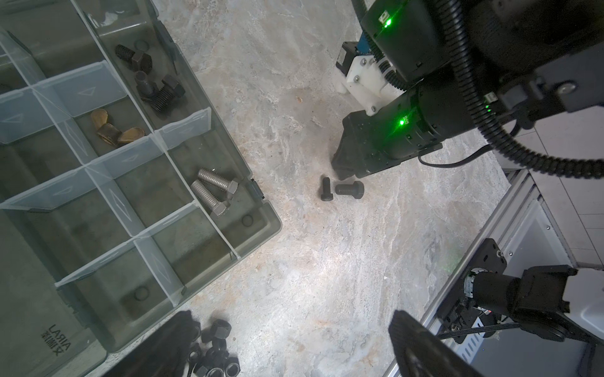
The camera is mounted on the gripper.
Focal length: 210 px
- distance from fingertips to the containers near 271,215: 17.6 centimeters
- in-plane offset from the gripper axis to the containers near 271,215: 2.4 centimeters to the left, then 4.9 centimeters down
